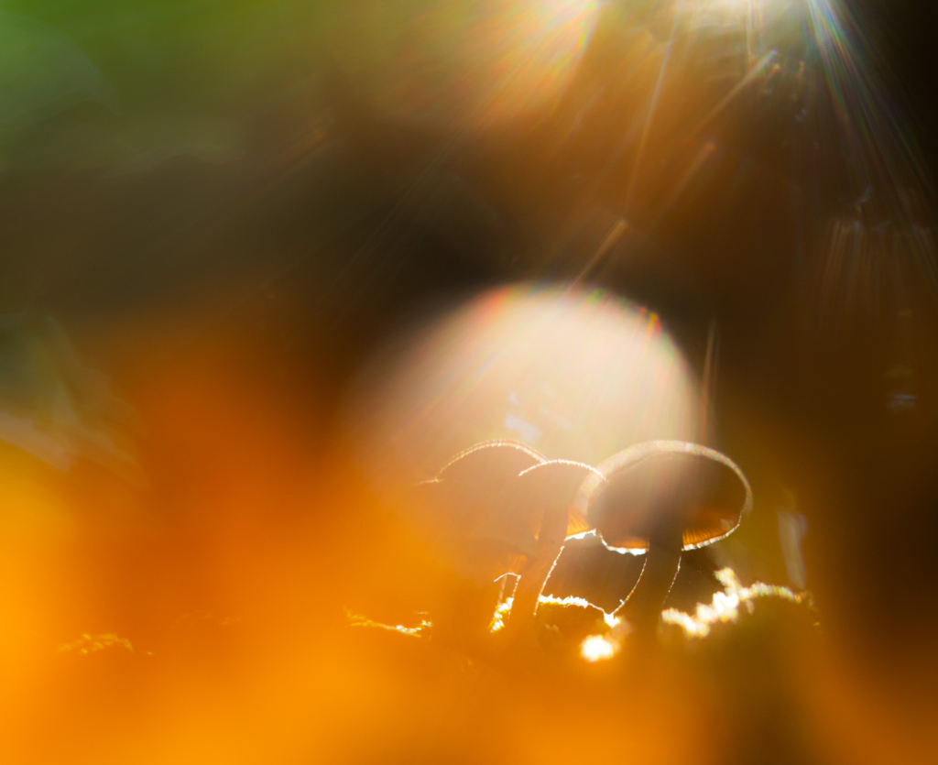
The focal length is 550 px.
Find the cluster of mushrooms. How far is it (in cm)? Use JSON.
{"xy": [565, 502], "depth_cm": 8.6}
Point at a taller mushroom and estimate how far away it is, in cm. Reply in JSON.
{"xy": [664, 512], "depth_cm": 8.7}
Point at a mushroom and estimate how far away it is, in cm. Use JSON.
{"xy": [500, 526], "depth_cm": 8.5}
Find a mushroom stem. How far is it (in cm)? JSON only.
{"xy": [538, 572], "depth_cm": 8.9}
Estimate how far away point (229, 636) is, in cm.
9.5
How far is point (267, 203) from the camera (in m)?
0.13
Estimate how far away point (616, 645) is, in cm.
9.7
